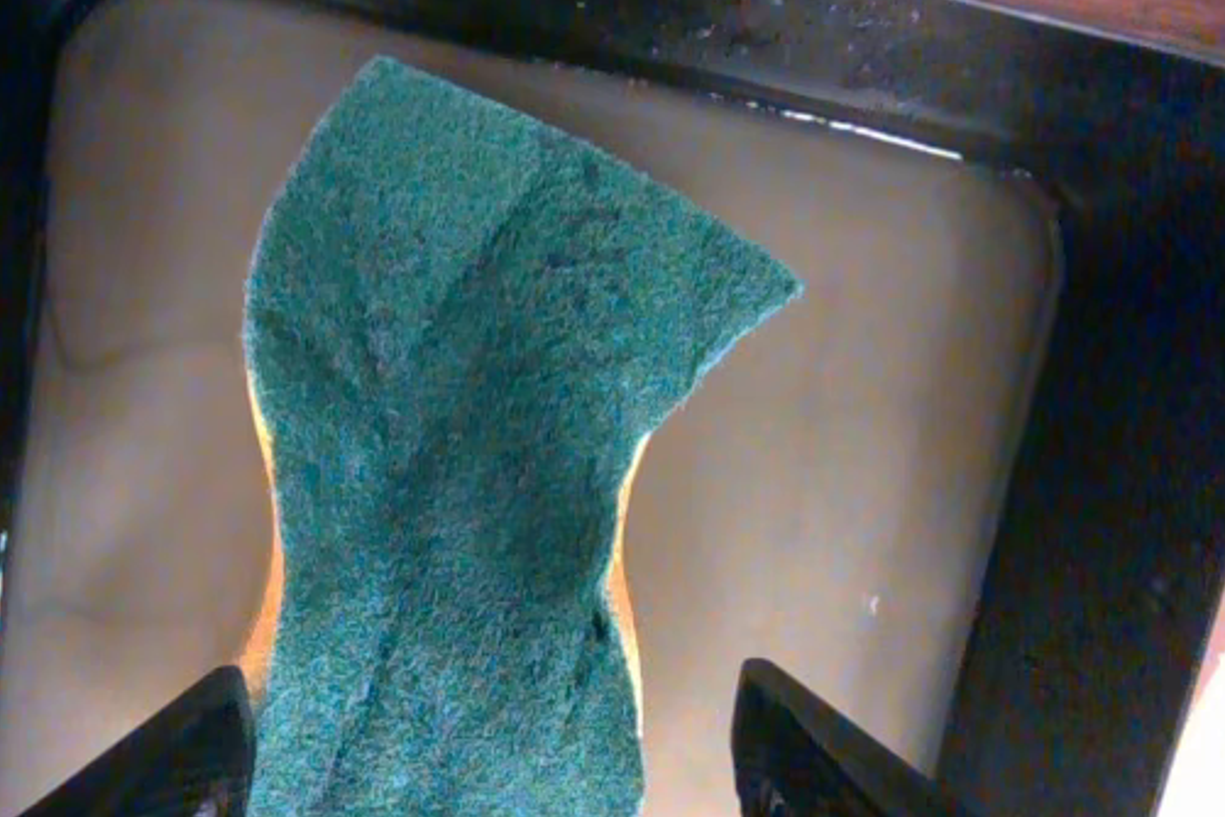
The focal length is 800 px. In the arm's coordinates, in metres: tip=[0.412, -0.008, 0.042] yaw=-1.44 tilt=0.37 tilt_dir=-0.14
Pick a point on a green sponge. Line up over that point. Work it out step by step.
Green sponge: at (504, 299)
Going straight down, the gripper lands at: (480, 660)
Gap right in the picture ≈ 0.003 m
Gap up in the picture ≈ 0.049 m
Picture right, in the arm's axes = (cos(yaw), sin(yaw)) = (cos(-1.44), sin(-1.44)) = (0.130, -0.991)
Picture up, in the arm's axes = (-sin(yaw), cos(yaw)) = (0.991, 0.130)
Move = gap right × picture right + gap up × picture up = 0.003 × (0.130, -0.991) + 0.049 × (0.991, 0.130) = (0.049, 0.003) m
New position = tip + move = (0.412, -0.008) + (0.049, 0.003) = (0.461, -0.005) m
Distance to move = √(0.049² + 0.003²) = 0.049 m
Lined up before the move (within 0.02 m)? 0.049 ≥ 0.02, so no
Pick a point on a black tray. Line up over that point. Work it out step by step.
Black tray: at (1140, 130)
Going straight down, the gripper lands at: (480, 660)
Gap right in the picture ≈ 0.101 m
Gap up in the picture ≈ 0.077 m
Picture right, in the arm's axes = (cos(yaw), sin(yaw)) = (cos(-1.44), sin(-1.44)) = (0.130, -0.991)
Picture up, in the arm's axes = (-sin(yaw), cos(yaw)) = (0.991, 0.130)
Move = gap right × picture right + gap up × picture up = 0.101 × (0.130, -0.991) + 0.077 × (0.991, 0.130) = (0.089, -0.090) m
New position = tip + move = (0.412, -0.008) + (0.089, -0.090) = (0.501, -0.098) m
Distance to move = √(0.089² + (-0.090)²) = 0.127 m
Lined up before the move (within 0.02 m)? 0.127 ≥ 0.02, so no
